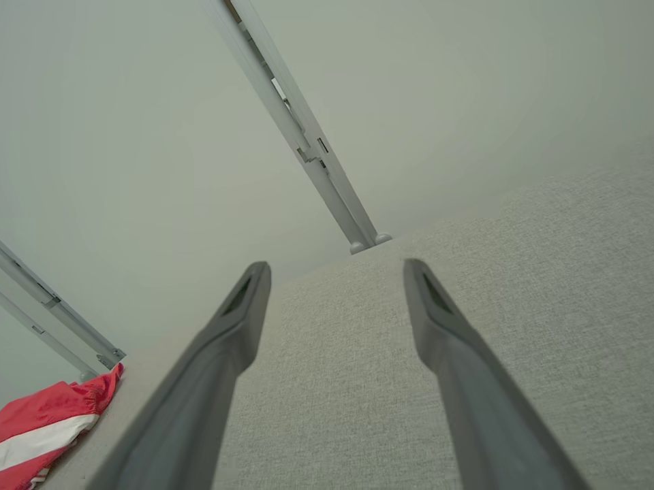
In this image, which is closer: point (650, 387) or point (351, 92)?
point (650, 387)
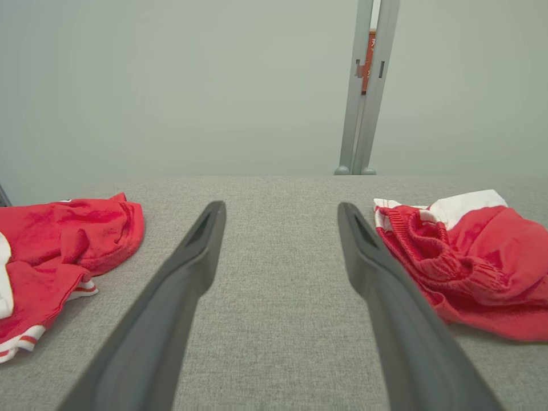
In this image, which is closer: point (72, 177) or point (177, 104)?
point (177, 104)
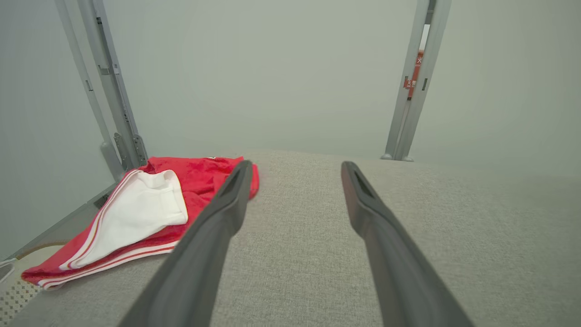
In this image, which is closer: point (166, 49) or point (506, 14)?
point (506, 14)
